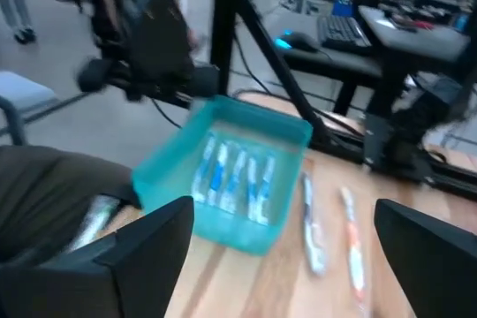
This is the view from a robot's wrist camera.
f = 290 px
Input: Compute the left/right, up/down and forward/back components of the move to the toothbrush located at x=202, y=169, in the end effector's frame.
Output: left 9.7 centimetres, then down 11.1 centimetres, then forward 31.0 centimetres
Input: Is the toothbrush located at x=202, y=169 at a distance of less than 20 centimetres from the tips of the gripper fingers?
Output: no
